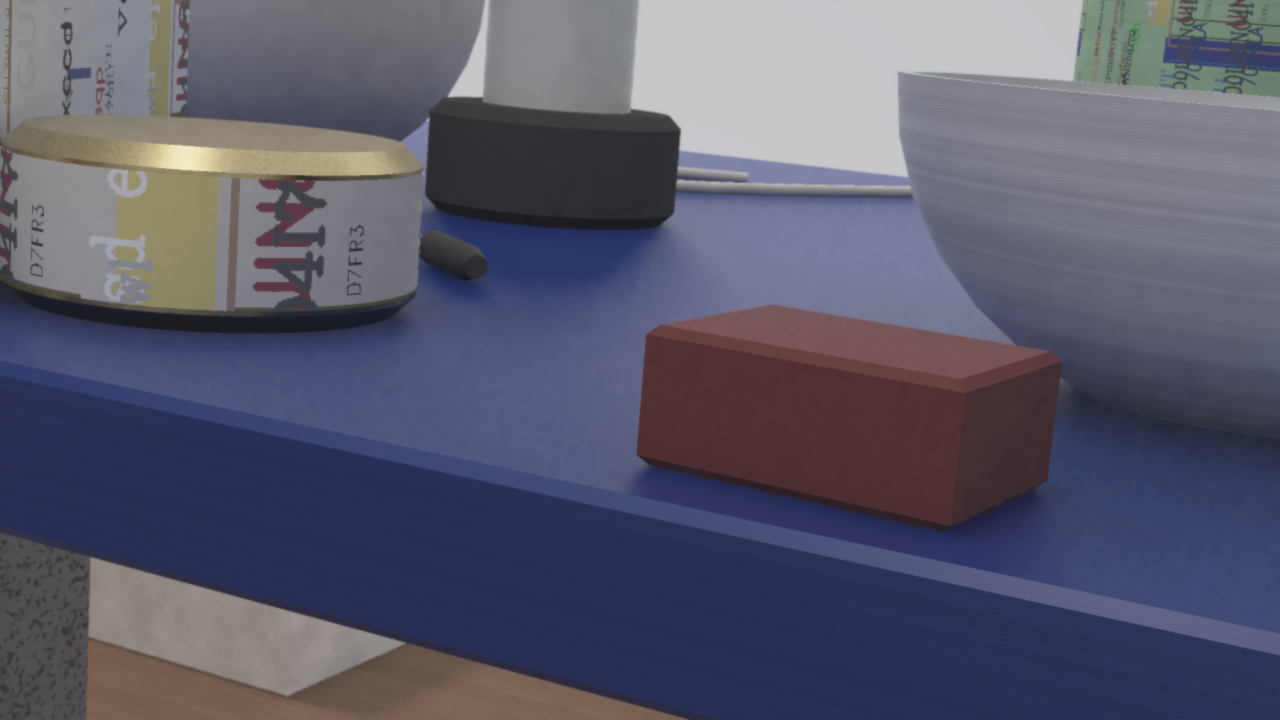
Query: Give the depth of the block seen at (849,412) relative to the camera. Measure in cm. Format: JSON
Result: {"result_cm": 25.5}
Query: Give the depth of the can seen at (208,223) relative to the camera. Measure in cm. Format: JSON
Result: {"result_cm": 34.4}
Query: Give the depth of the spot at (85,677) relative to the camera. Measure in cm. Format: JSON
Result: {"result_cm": 121.9}
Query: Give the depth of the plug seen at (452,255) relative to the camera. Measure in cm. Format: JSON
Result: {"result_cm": 44.2}
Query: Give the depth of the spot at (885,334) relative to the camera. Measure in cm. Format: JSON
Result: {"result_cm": 28.0}
